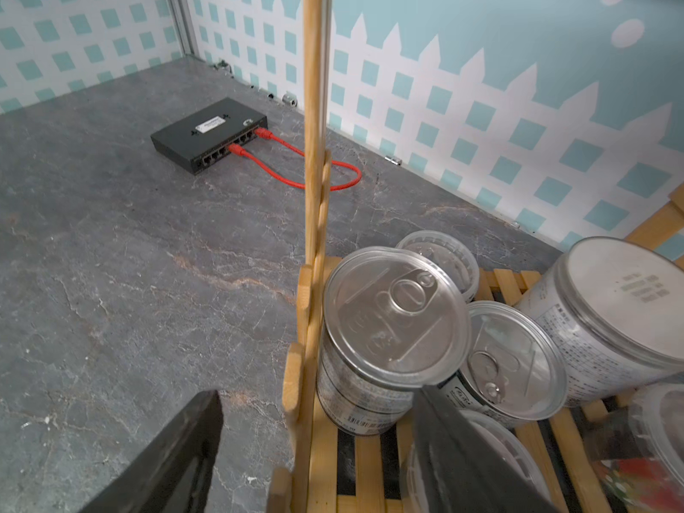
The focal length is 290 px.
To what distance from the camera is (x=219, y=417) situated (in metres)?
0.095

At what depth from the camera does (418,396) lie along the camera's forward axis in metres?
0.098

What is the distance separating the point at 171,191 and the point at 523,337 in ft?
1.426

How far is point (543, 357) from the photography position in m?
0.217

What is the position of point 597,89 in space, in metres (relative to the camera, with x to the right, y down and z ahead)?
(0.271, -0.168, 0.330)

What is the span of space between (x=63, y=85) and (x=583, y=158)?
3.055 feet

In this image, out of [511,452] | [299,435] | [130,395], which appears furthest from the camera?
[130,395]

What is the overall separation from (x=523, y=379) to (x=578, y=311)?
2.18 inches

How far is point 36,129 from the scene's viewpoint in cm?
44.7

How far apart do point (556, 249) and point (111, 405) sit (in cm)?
51.8

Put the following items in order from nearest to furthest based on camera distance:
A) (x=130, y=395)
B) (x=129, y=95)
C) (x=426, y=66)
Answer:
(x=130, y=395)
(x=426, y=66)
(x=129, y=95)

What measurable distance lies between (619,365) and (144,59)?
3.082ft

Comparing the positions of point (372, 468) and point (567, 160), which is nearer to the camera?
point (372, 468)

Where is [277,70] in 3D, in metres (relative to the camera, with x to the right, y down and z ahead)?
(-0.137, -0.361, 0.577)

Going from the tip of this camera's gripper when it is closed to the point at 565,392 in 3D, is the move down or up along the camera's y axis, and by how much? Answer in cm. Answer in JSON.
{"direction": "down", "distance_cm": 3.3}

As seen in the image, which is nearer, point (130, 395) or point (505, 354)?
point (505, 354)

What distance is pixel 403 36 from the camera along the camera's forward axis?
40.8 centimetres

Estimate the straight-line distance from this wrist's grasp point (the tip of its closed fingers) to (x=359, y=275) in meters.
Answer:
0.082

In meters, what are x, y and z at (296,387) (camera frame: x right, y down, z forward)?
(-0.016, 0.040, 0.095)

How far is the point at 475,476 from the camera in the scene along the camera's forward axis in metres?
0.066

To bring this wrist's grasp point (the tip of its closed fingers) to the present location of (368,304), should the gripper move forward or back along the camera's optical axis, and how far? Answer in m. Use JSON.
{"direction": "forward", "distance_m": 0.060}

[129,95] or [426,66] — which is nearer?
[426,66]

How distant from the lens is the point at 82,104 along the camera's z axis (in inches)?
19.88

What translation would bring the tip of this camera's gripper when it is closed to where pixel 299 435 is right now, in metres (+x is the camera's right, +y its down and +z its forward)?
(-0.008, 0.012, 0.008)

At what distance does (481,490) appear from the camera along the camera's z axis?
6.4 cm

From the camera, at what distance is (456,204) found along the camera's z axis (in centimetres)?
43.3

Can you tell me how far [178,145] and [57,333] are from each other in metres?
0.277
